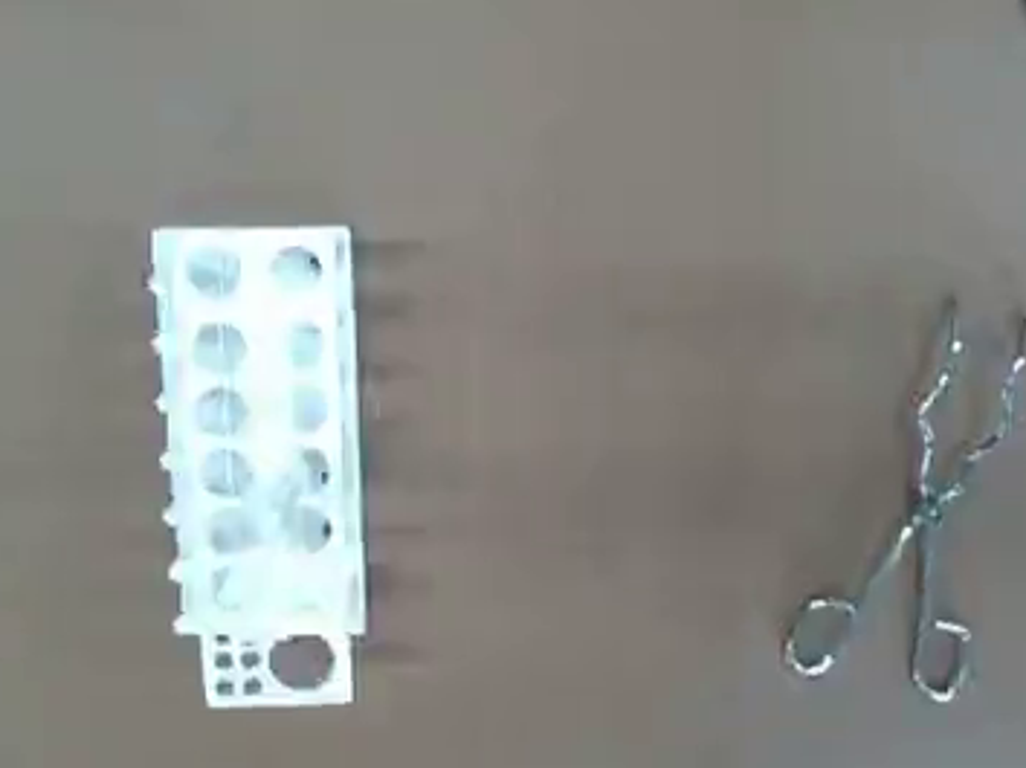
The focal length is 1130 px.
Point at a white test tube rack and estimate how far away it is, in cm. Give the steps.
Position in the image: (256, 462)
Edge pixels: (249, 226), (271, 704)
Span in pixels = √((271 - 249)² + (704 - 226)²) = 479 px
Physical span ≈ 22.3 cm
Depth = focal length × physical span / span in pixels = 1130 × 22.3 / 479 = 52.6 cm
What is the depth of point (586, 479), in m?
0.623
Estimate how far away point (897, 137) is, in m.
0.594
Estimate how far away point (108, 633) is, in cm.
62.1
